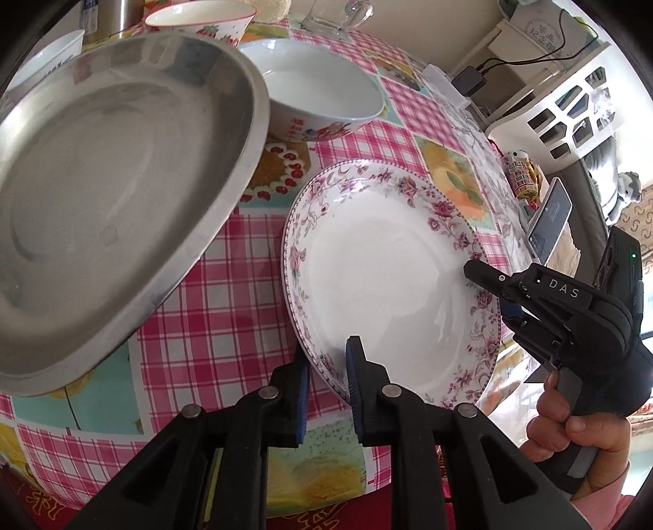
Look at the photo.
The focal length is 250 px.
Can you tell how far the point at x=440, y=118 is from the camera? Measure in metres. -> 0.296 metres
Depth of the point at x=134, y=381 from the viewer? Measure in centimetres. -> 9.4 centimetres
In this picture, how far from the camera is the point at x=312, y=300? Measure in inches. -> 5.2 inches
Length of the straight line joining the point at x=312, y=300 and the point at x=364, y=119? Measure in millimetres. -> 112 millimetres
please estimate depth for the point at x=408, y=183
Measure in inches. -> 6.7 inches
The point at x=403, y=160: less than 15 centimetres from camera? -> no
